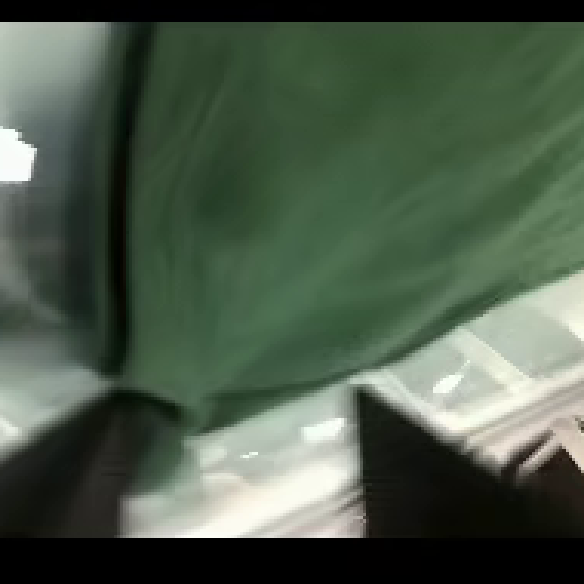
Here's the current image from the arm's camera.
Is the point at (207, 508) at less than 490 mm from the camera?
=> Yes
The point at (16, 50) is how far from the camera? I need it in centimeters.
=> Estimated at 10 cm.
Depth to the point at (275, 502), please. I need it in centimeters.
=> Close to 31 cm.
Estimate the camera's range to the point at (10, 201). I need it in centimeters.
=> Its depth is about 12 cm.
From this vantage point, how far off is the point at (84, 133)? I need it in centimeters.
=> It's 12 cm away.
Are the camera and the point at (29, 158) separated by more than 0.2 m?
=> No
